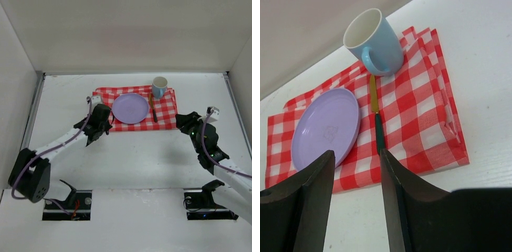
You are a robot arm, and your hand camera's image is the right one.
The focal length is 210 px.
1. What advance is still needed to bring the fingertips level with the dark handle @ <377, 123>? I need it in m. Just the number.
0.156
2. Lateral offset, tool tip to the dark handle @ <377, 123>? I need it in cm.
right by 2.9
